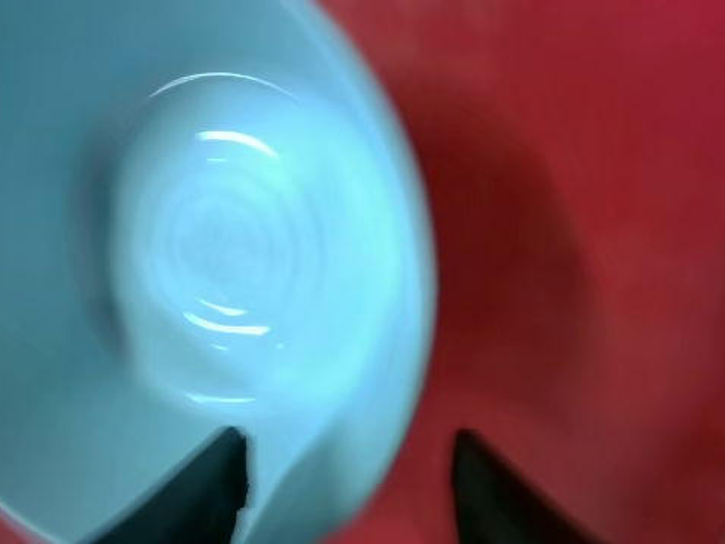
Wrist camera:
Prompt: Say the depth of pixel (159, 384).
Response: 13.1 centimetres

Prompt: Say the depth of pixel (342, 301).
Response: 11.8 centimetres

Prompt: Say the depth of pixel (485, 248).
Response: 11.9 centimetres

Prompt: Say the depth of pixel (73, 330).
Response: 12.8 centimetres

